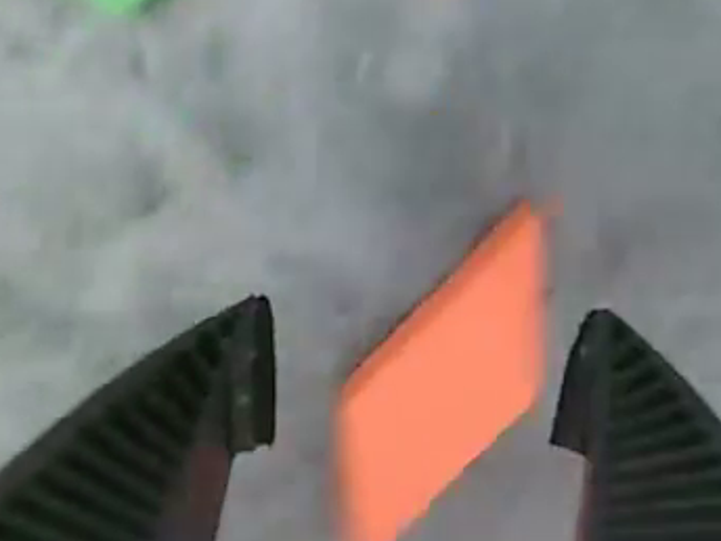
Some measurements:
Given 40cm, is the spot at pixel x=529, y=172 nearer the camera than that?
Yes
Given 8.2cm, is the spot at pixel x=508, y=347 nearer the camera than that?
No
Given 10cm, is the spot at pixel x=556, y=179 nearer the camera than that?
No
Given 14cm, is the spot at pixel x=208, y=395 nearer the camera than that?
Yes
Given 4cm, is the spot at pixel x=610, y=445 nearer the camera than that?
No
